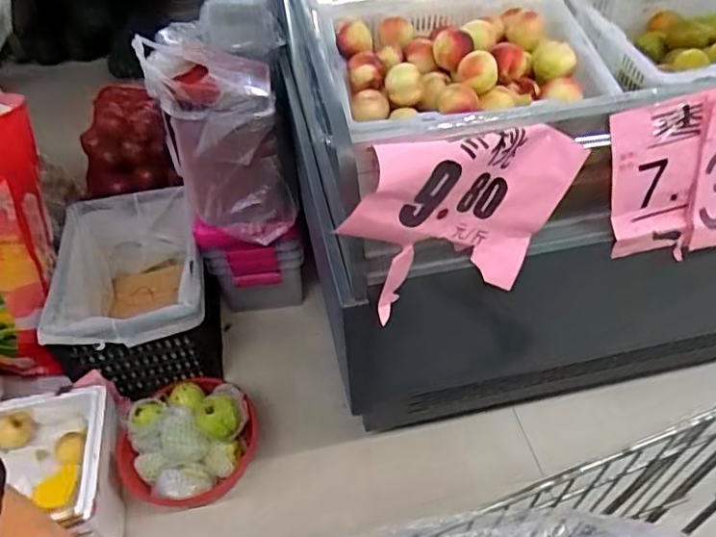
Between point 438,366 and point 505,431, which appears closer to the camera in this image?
point 438,366

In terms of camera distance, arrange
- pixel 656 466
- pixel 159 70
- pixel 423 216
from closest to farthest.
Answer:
pixel 656 466 < pixel 423 216 < pixel 159 70

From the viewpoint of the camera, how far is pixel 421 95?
0.732m

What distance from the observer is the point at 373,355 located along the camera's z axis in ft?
3.712

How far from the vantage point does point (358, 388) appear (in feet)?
3.832

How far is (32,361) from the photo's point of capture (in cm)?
145.5

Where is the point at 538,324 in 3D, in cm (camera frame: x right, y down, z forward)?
(35.2, 11.0, 110.1)

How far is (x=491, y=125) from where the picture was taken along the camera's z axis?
66.6 cm

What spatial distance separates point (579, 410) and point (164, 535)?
0.993 meters

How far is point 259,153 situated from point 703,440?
1.014m

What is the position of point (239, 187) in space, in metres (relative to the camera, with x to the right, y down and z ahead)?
(-0.288, -0.197, 1.371)

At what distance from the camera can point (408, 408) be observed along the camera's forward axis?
1.236m

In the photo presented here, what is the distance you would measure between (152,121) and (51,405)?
90.6cm

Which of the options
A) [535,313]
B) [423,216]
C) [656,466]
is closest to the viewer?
[656,466]

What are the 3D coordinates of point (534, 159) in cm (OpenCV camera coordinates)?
(21.5, -13.3, 68.6)

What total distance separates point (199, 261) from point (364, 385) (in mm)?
579

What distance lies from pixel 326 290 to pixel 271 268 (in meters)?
0.165

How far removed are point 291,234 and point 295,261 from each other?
4.13 inches

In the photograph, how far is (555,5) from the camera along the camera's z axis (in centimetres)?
83.9

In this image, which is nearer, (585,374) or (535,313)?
(535,313)

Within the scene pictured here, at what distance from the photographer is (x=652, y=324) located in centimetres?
106.2

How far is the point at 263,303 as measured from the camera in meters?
1.614

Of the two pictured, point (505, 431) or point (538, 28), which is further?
point (505, 431)
